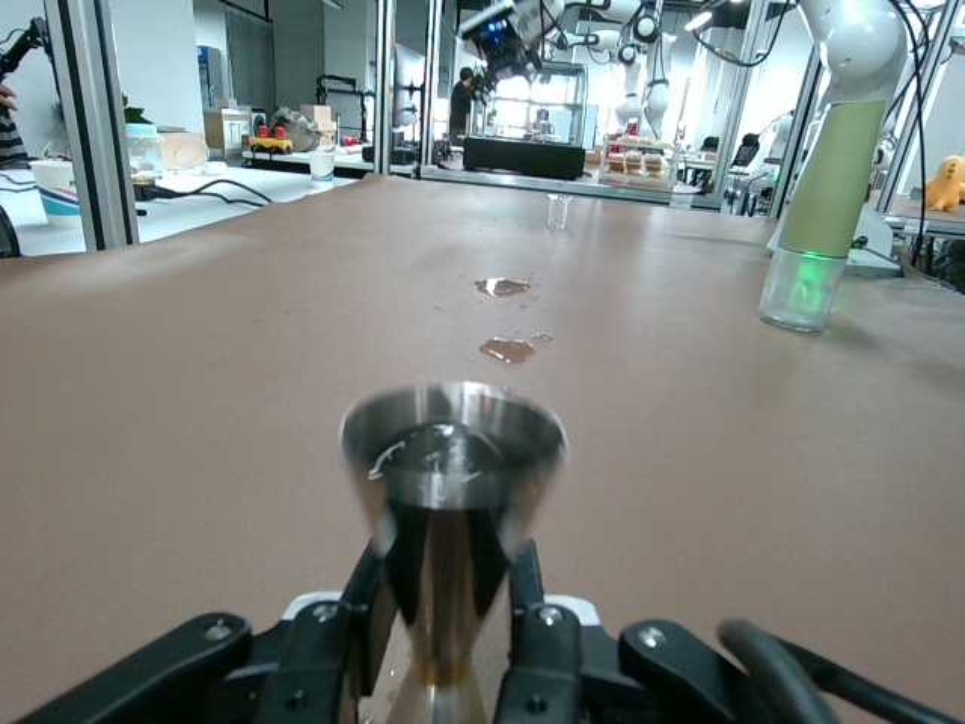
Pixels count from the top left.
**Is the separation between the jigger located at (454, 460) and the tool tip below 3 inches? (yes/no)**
Yes

